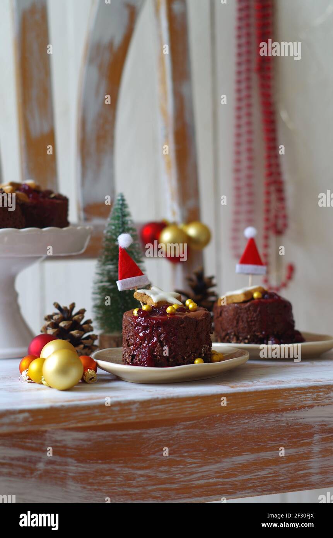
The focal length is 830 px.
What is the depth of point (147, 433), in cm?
66.5
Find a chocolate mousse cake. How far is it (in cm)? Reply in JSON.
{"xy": [255, 318], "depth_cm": 77.3}
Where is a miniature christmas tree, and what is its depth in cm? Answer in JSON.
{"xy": [109, 270], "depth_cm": 86.9}
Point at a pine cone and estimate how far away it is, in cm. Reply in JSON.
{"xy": [71, 328], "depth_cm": 80.5}
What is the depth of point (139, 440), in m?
0.663
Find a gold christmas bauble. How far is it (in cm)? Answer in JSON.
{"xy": [63, 369], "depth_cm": 66.1}
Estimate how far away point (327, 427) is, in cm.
69.2
